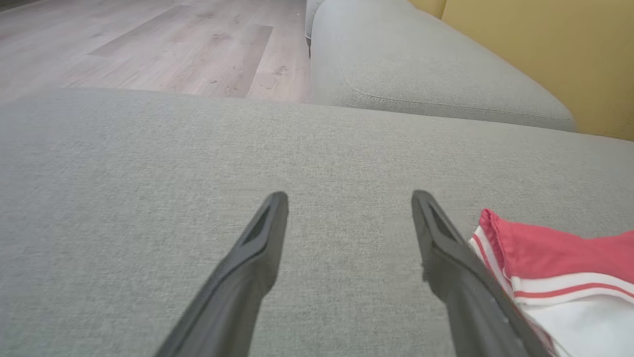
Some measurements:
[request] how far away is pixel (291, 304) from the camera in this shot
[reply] Its depth is about 185 mm.
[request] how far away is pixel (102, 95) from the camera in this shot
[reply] Its depth is about 388 mm.
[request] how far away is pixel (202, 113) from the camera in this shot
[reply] Its depth is about 365 mm.
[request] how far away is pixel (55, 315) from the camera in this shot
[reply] Its depth is about 174 mm.
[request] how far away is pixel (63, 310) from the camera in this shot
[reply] Its depth is about 176 mm.
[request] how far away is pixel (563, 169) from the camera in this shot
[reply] Its depth is about 329 mm.
